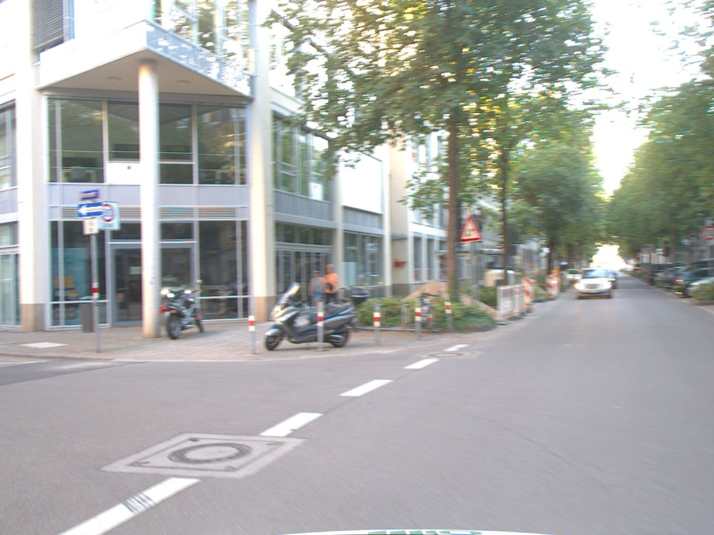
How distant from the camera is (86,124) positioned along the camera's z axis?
970 inches

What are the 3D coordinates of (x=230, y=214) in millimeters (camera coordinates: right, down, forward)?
(-3850, -1558, 22170)

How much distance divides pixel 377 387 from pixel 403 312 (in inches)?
420

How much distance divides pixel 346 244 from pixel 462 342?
14.5 meters

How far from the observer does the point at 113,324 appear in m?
21.3

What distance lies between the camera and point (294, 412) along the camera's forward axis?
25.3 feet

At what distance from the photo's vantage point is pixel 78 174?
22672 millimetres

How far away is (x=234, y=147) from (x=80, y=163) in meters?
5.44

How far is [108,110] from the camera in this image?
21.3m

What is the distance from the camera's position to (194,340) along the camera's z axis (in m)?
17.4

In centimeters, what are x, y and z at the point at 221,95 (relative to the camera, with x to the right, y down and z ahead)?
(-409, -495, 2193)

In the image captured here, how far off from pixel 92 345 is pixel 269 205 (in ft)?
24.7

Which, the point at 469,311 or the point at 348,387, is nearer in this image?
the point at 348,387

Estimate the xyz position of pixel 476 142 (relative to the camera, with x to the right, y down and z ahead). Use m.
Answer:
(4.43, -4.40, 26.48)

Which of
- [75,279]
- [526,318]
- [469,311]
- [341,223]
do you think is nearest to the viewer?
[469,311]

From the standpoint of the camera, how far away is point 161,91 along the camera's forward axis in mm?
21264

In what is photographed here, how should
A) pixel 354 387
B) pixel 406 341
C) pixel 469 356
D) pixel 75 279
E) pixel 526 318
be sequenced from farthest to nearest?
pixel 526 318 → pixel 75 279 → pixel 406 341 → pixel 469 356 → pixel 354 387

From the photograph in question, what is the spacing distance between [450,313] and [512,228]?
60.2 ft

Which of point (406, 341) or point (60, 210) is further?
point (60, 210)

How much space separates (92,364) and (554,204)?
33513 millimetres

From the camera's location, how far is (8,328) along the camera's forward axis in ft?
72.9

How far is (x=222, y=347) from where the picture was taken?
52.3 feet
